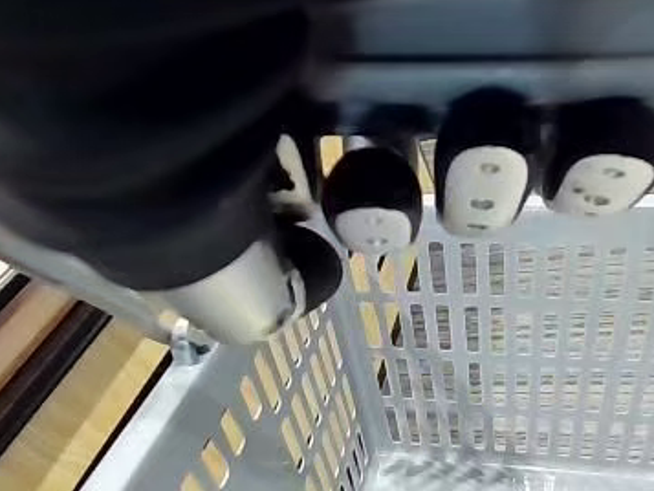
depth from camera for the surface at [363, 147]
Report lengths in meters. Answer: 0.092 m
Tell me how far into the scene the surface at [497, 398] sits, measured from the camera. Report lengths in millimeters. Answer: 335 mm
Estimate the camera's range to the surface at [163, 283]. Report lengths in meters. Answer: 0.076 m
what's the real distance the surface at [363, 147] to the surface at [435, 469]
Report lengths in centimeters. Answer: 33.1 cm
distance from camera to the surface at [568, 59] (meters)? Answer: 0.073 m
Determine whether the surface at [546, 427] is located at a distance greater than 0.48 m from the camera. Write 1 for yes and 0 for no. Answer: 0
